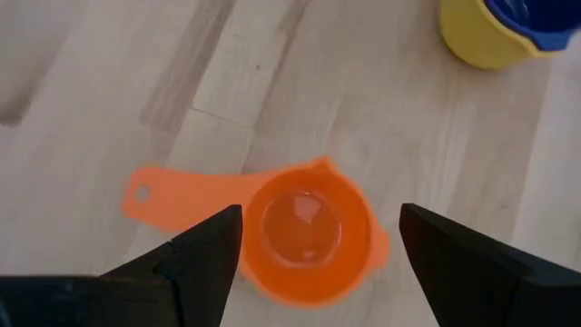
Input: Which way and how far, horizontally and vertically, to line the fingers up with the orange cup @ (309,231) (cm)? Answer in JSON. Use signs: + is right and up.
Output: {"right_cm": 0.0, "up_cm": -4.8}
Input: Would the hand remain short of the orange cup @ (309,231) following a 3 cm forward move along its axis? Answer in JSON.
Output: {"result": true}
